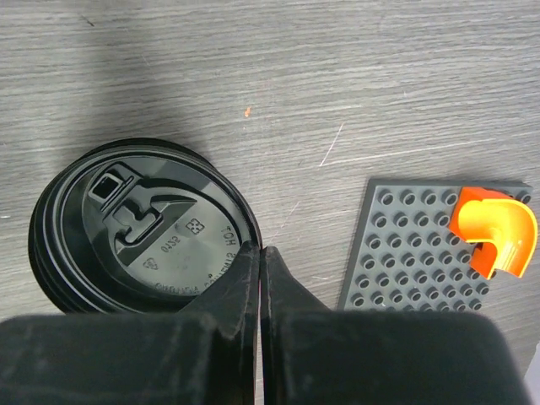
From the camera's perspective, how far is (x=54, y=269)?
0.481 feet

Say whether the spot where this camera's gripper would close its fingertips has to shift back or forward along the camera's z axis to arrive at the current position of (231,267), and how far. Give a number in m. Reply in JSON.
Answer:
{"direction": "back", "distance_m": 0.037}

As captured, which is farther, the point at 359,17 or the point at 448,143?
the point at 448,143

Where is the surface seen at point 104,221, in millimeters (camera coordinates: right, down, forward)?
(-74, 8, 161)

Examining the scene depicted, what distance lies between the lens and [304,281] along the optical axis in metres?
0.253

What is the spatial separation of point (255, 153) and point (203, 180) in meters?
0.063

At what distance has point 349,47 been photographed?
0.631 ft

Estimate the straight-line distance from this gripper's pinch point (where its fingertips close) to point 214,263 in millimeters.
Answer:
25

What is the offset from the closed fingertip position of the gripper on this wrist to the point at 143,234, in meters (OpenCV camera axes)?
(-0.052, -0.006, 0.012)

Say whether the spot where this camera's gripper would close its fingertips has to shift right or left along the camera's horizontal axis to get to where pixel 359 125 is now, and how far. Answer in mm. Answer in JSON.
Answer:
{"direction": "right", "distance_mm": 56}

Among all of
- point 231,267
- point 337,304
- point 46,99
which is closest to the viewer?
point 231,267

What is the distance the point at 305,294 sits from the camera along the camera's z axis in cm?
9.1

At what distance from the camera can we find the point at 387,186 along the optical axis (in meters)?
0.226

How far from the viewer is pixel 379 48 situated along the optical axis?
7.73 inches

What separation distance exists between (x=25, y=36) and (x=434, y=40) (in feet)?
0.664

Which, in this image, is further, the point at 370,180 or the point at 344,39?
the point at 370,180

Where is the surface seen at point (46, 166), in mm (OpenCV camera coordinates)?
(-111, -18, 179)

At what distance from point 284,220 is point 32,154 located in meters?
0.140

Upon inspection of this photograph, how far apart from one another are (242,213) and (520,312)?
1.063 ft

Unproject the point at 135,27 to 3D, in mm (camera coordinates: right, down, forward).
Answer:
(-61, -79, 164)

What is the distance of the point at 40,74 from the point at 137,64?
0.042 metres

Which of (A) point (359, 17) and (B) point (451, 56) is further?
(B) point (451, 56)

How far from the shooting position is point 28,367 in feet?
0.099

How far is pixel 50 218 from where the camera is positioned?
145 mm

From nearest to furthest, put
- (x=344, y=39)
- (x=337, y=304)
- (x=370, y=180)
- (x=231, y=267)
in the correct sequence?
(x=231, y=267)
(x=344, y=39)
(x=370, y=180)
(x=337, y=304)

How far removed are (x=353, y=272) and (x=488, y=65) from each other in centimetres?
15.2

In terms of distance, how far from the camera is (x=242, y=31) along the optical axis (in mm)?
176
